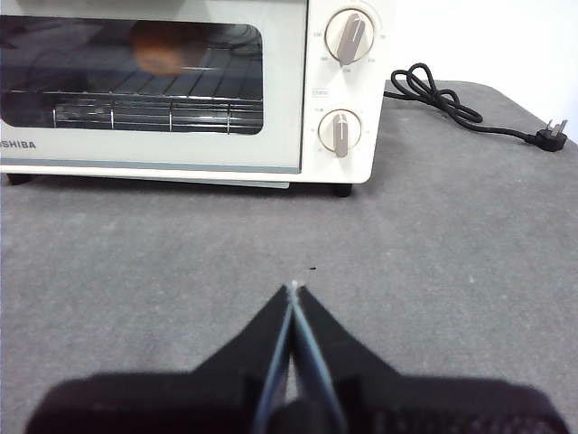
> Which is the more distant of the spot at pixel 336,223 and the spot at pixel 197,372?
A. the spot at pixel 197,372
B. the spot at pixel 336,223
B.
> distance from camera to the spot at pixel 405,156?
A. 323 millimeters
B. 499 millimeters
B.
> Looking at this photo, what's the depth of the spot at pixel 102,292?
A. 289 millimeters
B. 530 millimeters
A.
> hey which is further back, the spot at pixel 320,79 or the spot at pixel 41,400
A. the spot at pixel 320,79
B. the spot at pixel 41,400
A.
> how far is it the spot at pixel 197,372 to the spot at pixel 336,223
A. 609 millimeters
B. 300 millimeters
B.
